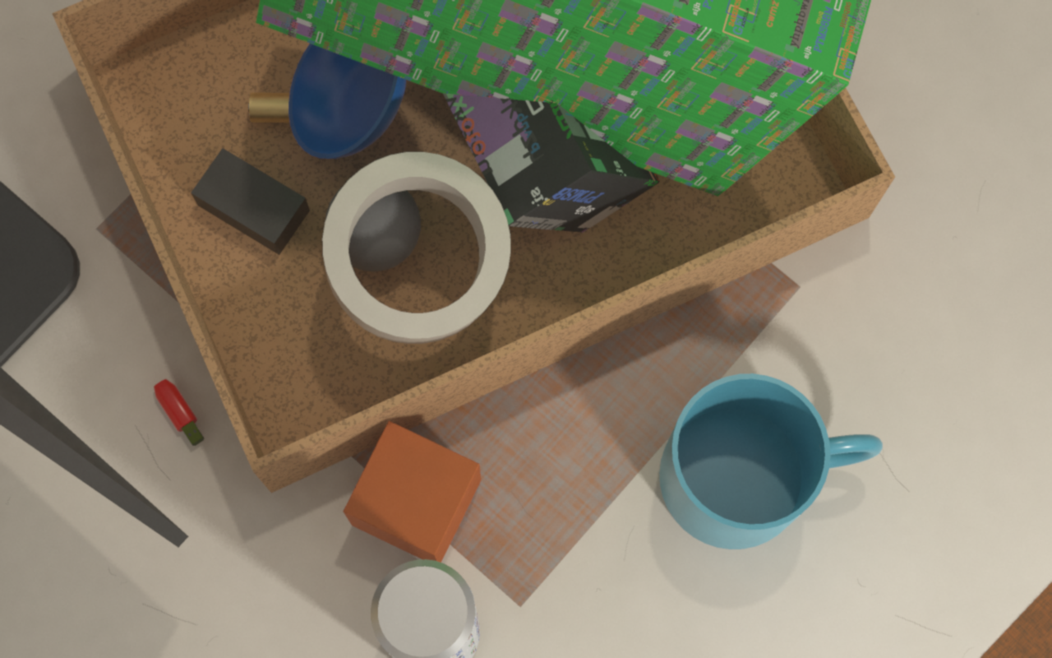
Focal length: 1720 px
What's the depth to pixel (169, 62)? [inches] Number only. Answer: 42.5
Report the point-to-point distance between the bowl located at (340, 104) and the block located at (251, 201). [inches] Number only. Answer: 3.2
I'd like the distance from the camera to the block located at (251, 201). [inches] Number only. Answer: 40.6
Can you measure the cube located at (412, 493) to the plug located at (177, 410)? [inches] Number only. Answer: 6.3
